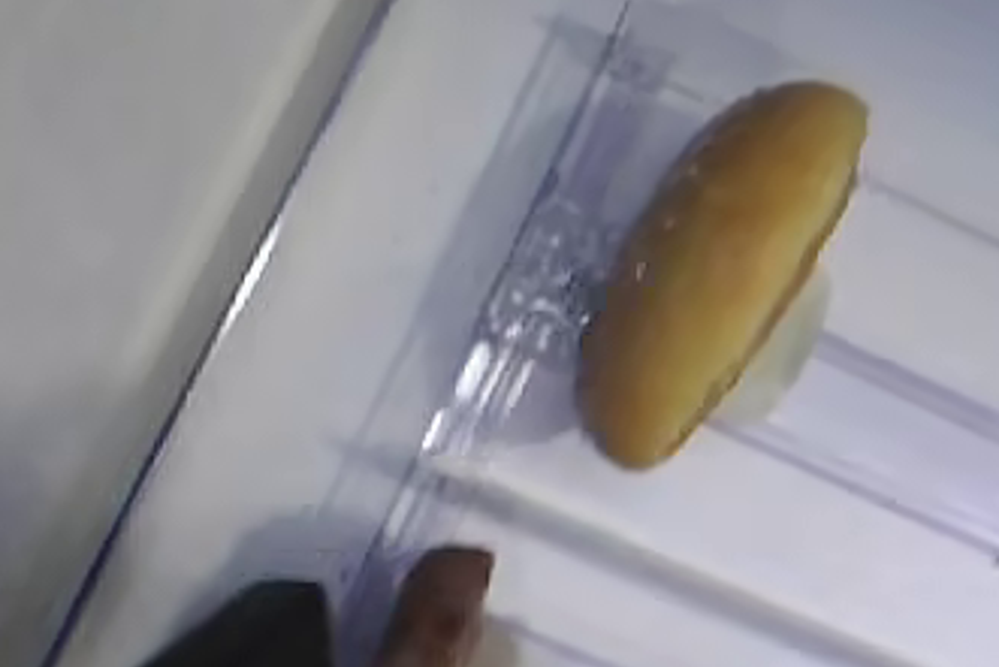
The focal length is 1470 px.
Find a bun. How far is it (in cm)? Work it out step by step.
Pixel: (734, 227)
Opposite edges: (594, 440), (830, 86)
Span in pixels = sqrt((830 - 594)^2 + (440 - 86)^2) = 425 px
Actual span ≈ 8.6 cm
Depth = focal length * actual span / span in pixels = 1470 * 8.6 / 425 = 29.7 cm
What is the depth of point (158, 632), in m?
0.34
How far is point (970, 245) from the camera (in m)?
0.38
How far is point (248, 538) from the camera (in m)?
0.35
